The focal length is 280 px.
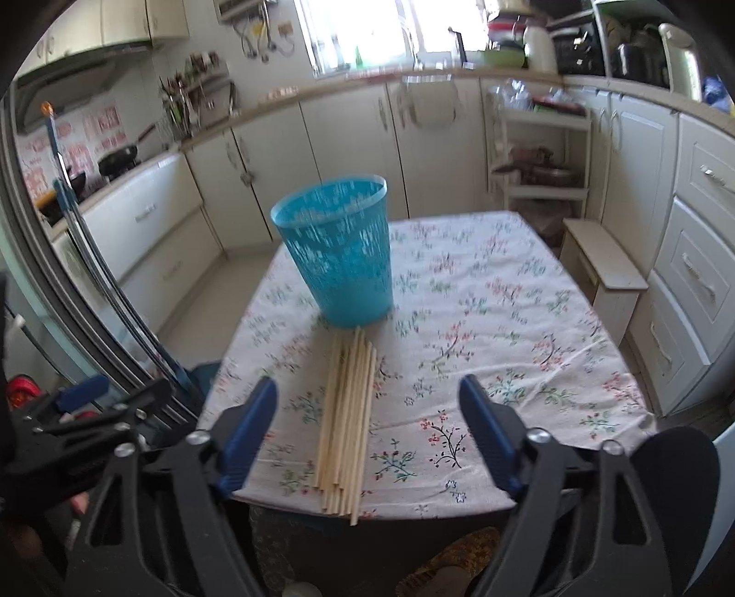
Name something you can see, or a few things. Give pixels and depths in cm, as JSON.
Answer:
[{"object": "blue bin", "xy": [338, 257], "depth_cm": 28.1}, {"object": "chopsticks", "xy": [347, 413], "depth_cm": 26.7}, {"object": "flowered cloth", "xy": [506, 322], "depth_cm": 31.2}]

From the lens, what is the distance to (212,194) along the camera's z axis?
1.27m

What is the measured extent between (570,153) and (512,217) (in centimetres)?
75.7

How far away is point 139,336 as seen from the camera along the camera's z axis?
21.38 inches

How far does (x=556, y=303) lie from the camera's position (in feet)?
1.02

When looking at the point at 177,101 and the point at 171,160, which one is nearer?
the point at 171,160

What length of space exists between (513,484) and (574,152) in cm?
122.7

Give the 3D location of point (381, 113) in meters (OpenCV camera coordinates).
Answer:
(0.055, -0.774, 0.929)

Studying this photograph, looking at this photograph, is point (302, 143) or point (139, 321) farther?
point (302, 143)

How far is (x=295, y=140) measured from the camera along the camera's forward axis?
1.05 m

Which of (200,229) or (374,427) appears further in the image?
(200,229)

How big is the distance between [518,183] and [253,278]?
1.27 metres

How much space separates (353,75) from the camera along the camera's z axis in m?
1.21

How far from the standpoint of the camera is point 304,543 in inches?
17.87

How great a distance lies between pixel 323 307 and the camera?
0.35 meters

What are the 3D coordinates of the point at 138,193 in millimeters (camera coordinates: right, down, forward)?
(-1010, -502, 856)

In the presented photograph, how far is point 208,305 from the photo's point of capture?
1.28 m

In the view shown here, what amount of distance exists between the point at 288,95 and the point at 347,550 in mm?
1549
